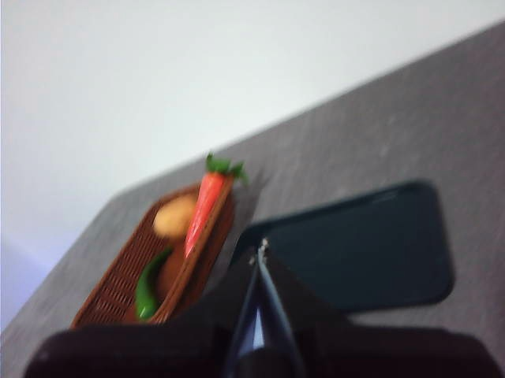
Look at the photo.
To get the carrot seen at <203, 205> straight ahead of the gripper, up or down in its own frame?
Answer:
Shift down.
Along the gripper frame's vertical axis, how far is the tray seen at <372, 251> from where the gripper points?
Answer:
The gripper should go 4.9 inches down.
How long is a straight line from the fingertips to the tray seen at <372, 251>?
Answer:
That's about 10.7 inches.
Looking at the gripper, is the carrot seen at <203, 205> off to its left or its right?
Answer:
That's left.
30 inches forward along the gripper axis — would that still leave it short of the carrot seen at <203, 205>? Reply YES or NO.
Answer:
NO.
